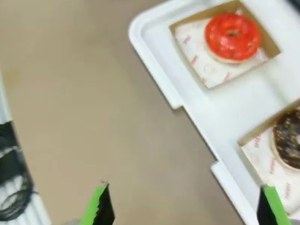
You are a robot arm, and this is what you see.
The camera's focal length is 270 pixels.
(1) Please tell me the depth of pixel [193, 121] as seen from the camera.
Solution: 38 cm
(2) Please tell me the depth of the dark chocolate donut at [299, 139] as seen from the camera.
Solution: 35 cm
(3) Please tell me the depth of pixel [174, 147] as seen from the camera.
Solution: 40 cm
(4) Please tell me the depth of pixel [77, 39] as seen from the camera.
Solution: 48 cm
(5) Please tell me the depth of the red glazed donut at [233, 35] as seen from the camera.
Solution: 41 cm
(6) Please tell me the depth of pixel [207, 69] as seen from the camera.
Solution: 42 cm
